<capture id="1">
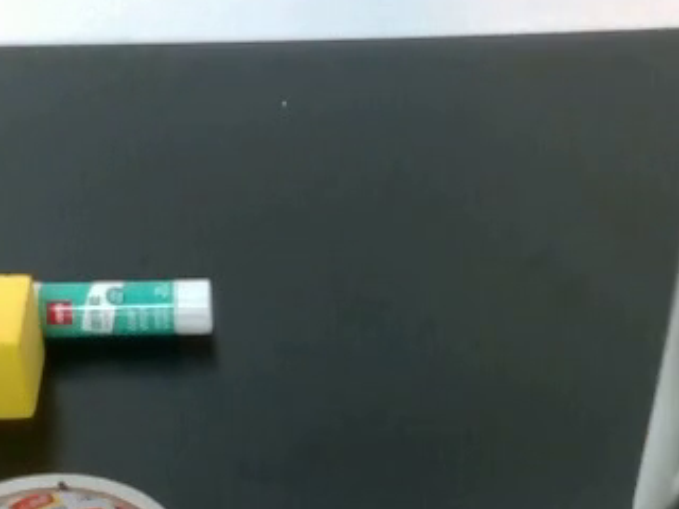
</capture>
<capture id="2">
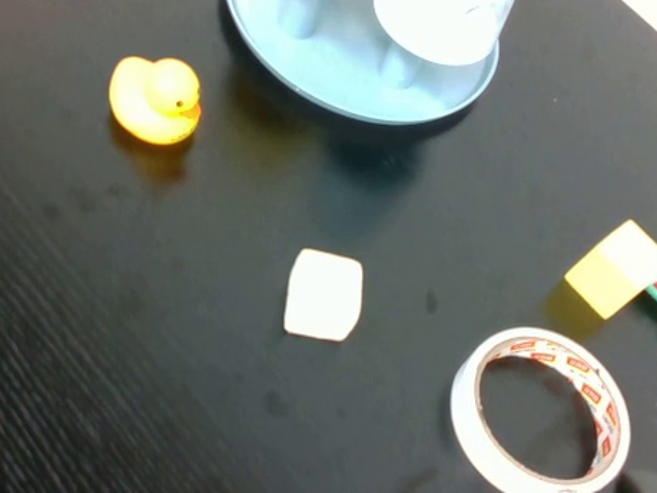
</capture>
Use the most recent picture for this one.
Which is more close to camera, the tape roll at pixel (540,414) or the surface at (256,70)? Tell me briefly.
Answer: The tape roll at pixel (540,414).
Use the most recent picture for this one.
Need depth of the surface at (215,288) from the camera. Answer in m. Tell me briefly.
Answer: 0.461 metres.
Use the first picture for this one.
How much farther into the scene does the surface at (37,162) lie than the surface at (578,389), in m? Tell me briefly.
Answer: By about 0.115 metres.
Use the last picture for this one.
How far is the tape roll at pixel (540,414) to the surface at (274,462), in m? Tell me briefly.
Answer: About 0.153 metres, straight-line.
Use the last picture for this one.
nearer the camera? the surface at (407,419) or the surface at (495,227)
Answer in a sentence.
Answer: The surface at (407,419) is nearer.
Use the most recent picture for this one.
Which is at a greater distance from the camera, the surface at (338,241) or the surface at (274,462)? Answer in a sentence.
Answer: It would be the surface at (338,241).
